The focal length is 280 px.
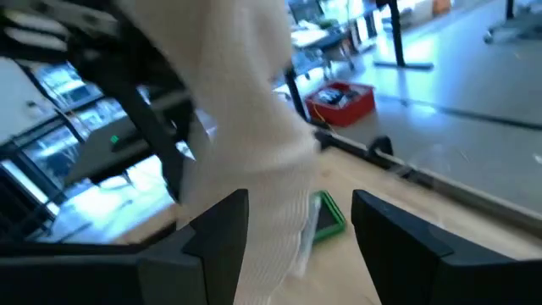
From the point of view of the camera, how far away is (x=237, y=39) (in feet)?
0.43

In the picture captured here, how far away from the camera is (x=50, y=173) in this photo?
2.62m

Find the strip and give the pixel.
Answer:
[254,169]

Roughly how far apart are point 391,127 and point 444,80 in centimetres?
89.0

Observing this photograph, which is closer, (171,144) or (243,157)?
(243,157)

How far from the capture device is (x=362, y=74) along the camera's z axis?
11.354ft

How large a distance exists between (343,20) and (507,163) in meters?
1.78

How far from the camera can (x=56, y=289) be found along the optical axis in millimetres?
36

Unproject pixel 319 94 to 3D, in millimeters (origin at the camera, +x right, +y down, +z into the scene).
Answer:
(442, -596, 2748)

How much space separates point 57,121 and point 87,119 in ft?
0.81

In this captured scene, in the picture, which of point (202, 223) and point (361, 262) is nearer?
point (202, 223)

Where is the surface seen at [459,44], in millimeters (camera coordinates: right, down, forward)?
(2146, -1278, 3167)

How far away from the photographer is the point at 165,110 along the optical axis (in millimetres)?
849

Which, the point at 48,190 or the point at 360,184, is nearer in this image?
the point at 360,184

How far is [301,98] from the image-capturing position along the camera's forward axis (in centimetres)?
280.9

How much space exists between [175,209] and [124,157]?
0.858 feet

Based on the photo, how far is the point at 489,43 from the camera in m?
2.90

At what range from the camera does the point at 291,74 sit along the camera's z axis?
2622 millimetres
